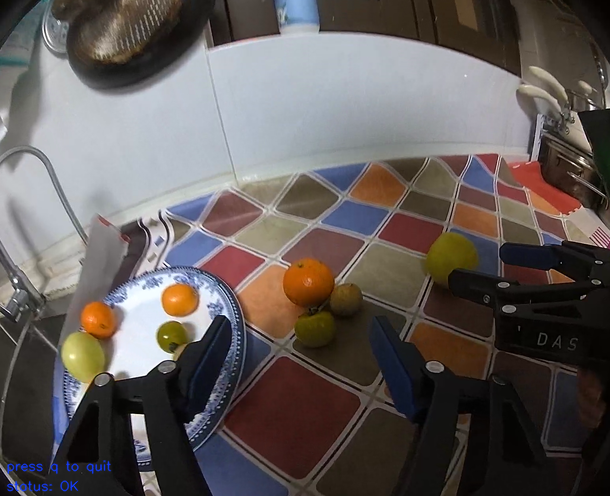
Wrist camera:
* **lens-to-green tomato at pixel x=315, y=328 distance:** 162mm
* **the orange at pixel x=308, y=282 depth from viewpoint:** 187mm
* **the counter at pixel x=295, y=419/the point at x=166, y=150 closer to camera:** The counter at pixel x=295, y=419
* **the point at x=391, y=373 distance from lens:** 81mm
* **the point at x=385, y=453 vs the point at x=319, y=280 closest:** The point at x=385, y=453
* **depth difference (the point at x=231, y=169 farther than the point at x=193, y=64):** 105mm
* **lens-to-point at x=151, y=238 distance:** 324mm
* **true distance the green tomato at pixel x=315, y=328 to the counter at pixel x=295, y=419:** 65mm
